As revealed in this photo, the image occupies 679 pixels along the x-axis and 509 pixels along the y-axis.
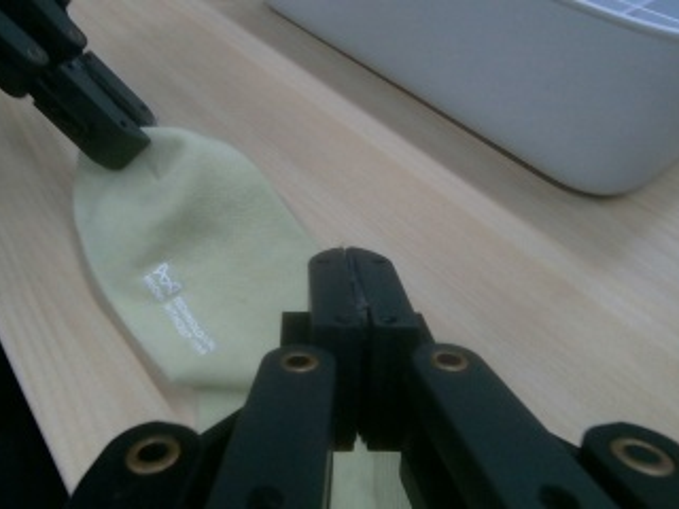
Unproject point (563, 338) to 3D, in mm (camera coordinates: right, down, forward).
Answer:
(85, 32, 184)

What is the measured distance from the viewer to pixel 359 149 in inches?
9.59

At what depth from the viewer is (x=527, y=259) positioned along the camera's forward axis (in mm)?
206

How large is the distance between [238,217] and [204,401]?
77 millimetres

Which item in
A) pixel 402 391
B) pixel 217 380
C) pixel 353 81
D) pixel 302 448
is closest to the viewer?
pixel 302 448

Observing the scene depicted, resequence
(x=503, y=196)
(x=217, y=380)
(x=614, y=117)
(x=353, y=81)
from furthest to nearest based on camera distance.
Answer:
(x=353, y=81)
(x=503, y=196)
(x=614, y=117)
(x=217, y=380)

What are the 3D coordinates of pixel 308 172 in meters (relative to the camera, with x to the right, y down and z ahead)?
(-0.016, -0.041, 0.231)

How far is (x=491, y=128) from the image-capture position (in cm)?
23.9

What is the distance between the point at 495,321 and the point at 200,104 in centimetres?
19.4

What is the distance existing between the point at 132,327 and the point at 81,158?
0.268 feet

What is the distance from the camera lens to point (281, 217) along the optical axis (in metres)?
0.199

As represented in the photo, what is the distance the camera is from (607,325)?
18.9 cm

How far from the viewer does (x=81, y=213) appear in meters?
0.190

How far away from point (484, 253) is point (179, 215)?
13.1cm

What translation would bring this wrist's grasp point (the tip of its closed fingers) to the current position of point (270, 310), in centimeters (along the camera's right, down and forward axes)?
(-2.7, 1.5, 6.5)

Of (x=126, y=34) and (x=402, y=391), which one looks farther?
(x=126, y=34)

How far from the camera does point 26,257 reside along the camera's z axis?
0.186 m

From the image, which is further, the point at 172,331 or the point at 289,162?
the point at 289,162

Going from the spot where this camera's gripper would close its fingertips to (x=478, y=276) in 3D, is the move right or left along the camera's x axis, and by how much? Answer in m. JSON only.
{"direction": "right", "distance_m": 0.058}

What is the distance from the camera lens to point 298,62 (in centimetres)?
29.3

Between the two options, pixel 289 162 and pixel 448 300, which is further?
pixel 289 162

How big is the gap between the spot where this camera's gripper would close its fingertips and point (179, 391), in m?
0.083

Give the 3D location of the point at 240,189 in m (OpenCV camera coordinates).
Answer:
(-0.043, -0.028, 0.195)

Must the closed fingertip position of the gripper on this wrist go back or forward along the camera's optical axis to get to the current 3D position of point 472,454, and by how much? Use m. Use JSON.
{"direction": "back", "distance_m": 0.061}

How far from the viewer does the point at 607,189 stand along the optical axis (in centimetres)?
22.1

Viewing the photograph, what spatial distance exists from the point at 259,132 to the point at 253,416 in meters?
0.213

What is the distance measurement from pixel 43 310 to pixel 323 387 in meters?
0.158
